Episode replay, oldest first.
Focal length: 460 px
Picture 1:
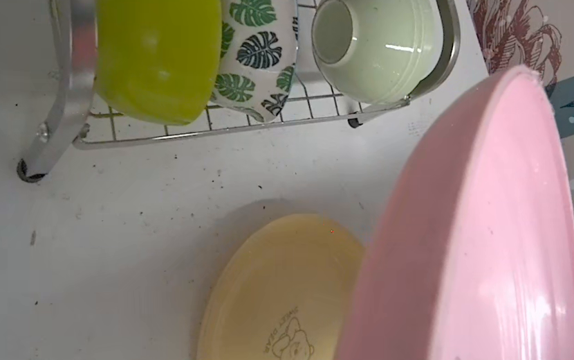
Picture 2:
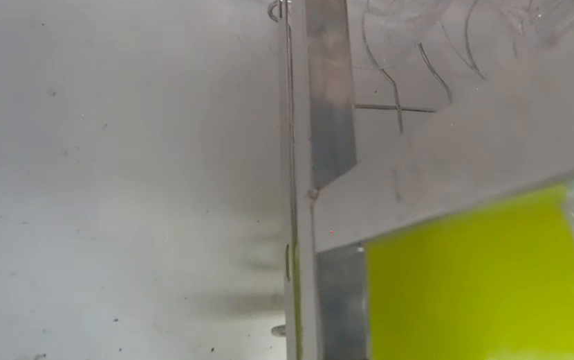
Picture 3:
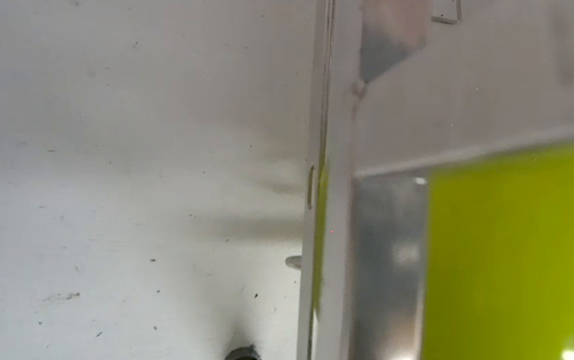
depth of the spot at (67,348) 19.5 cm
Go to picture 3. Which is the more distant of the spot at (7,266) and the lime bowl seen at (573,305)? the spot at (7,266)
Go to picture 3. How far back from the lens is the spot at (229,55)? 21.2 cm
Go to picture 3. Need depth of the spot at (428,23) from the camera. 7.2 cm
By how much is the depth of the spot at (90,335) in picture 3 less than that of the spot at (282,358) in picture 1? 20.2 cm
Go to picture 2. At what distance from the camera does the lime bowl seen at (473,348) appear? 11.5 cm
